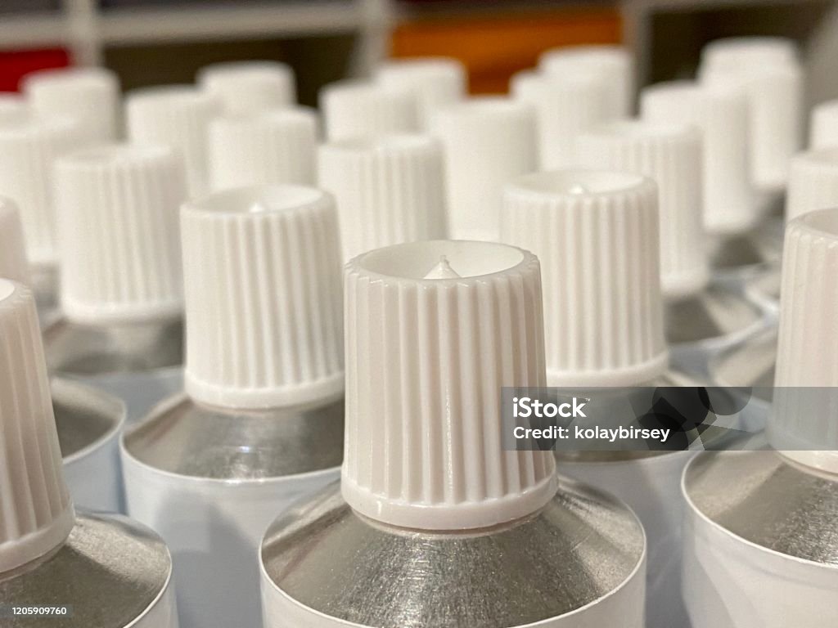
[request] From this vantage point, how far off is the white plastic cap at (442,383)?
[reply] ~5 inches
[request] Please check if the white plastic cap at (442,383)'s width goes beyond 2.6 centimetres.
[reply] nope
